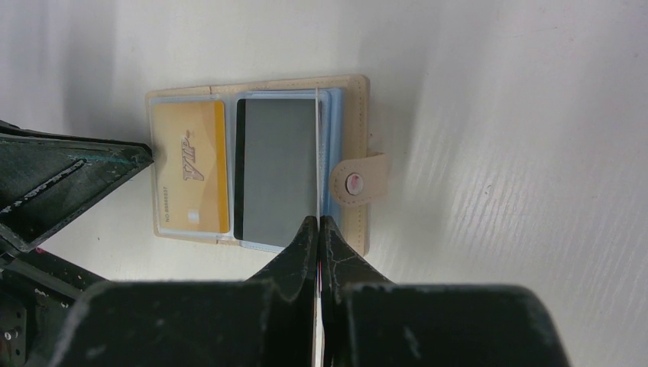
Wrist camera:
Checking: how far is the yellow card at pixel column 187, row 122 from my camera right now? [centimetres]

22 cm.

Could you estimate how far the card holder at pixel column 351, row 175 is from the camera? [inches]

6 in.

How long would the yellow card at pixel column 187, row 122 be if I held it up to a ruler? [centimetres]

9 cm.

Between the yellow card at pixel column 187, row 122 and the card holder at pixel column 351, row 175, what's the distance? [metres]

0.13 m.

